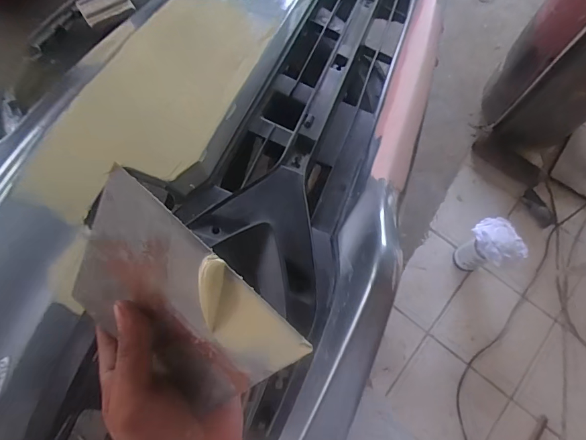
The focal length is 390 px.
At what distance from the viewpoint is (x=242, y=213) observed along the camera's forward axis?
393mm

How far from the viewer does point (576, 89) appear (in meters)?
1.232

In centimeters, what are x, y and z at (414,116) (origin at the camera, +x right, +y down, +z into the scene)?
(14.4, -12.3, 46.5)

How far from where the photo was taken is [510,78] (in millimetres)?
1439

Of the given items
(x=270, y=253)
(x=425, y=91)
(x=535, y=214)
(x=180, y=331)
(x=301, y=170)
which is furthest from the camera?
(x=535, y=214)

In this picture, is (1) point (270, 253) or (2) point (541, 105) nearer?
(1) point (270, 253)

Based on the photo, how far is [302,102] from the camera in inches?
19.25

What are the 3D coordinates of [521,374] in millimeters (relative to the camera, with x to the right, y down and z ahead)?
(733, 496, 1260)

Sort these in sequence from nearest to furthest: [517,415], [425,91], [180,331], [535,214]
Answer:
[180,331] < [425,91] < [517,415] < [535,214]

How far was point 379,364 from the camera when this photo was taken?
1226 mm

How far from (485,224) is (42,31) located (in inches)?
45.94

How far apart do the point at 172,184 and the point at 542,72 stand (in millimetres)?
1349

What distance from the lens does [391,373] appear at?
1227 mm

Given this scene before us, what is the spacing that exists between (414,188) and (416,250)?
0.232 m

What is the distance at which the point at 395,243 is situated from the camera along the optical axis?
1.205ft

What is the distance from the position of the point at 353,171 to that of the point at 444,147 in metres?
1.192

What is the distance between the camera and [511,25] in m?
1.770

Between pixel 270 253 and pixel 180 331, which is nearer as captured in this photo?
pixel 180 331

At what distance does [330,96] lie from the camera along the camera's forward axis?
0.485 meters

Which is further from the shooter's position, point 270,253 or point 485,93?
point 485,93

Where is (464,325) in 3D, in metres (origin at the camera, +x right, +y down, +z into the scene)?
(0.568, 0.350, 1.302)

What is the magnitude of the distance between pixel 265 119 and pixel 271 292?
0.714ft

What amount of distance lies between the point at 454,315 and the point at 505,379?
246 millimetres
